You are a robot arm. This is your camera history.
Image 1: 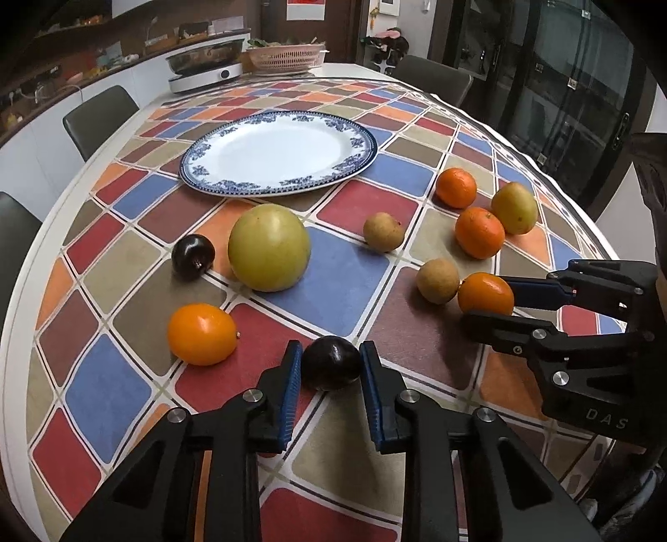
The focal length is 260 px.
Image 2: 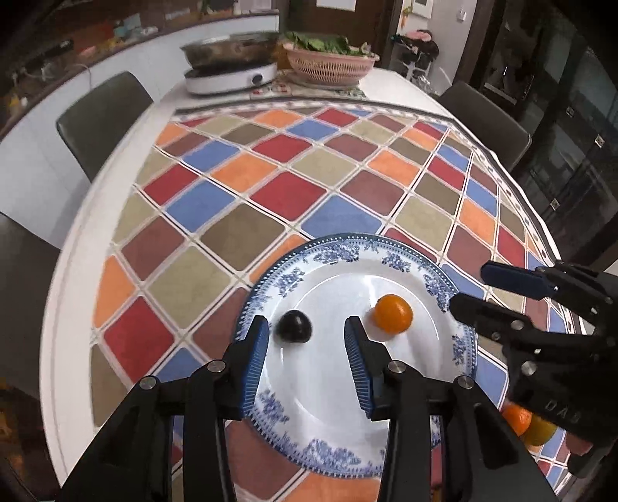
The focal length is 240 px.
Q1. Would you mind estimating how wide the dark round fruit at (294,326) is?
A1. Close to 2.8 centimetres.

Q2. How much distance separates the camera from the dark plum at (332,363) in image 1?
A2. About 10.4 centimetres from the camera.

